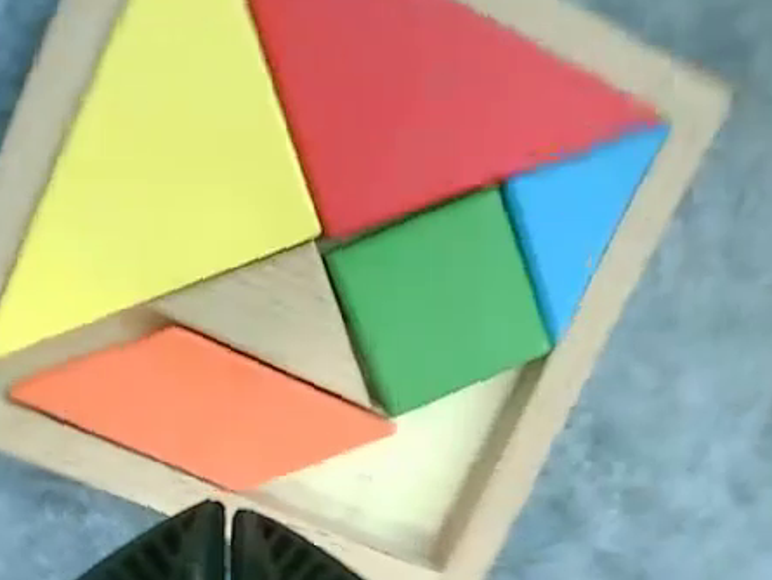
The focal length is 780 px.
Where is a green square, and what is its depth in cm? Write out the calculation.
Position in the image: (441, 292)
Endpoints: (350, 333), (527, 272)
Size in pixels = √((527 - 350)² + (333 - 272)²) = 187 px
Physical size ≈ 3.6 cm
Depth = focal length · physical size / size in pixels = 780 · 3.6 / 187 = 15.0 cm
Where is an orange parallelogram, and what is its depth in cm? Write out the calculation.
Position in the image: (198, 405)
Endpoints: (178, 467), (228, 345)
Size in pixels = √((228 - 178)² + (467 - 345)²) = 132 px
Physical size ≈ 2.6 cm
Depth = focal length · physical size / size in pixels = 780 · 2.6 / 132 = 15.4 cm
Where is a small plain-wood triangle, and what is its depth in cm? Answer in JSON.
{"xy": [285, 318], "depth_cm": 15.0}
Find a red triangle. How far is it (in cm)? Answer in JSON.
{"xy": [398, 84], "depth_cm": 14.2}
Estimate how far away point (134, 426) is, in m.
0.152
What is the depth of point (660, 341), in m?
0.169
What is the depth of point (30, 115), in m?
0.142
